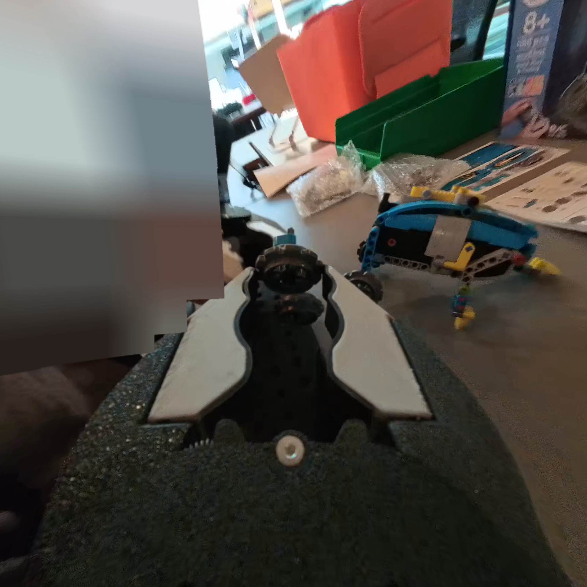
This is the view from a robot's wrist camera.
Compute the depth of point (357, 581) in camera coordinates.
[1] 37mm [2] 110mm [3] 76mm [4] 53mm
[1]

Is point (261, 31) more distant from the camera than 6900mm?
[1] No [2] Yes
[1]

How long would a straight line from point (549, 450) to point (261, 31) be?
[1] 6646mm [2] 3282mm
[1]

Tell me which of point (316, 269) and point (429, 26) is more distant from the lens.
[1] point (316, 269) [2] point (429, 26)
[2]

Is point (549, 450) nearer the camera than point (346, 148), or is it the reverse?
[1] point (346, 148) [2] point (549, 450)
[2]

